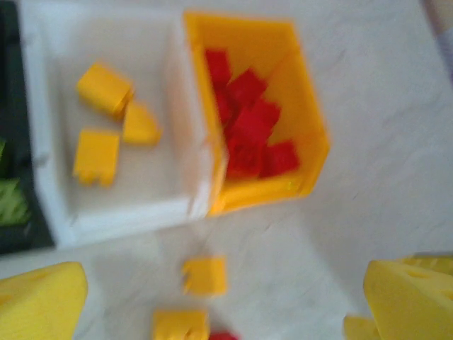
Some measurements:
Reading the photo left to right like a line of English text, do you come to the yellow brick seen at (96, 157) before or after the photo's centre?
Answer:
before
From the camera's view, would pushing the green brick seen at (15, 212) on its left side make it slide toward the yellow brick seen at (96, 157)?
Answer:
yes
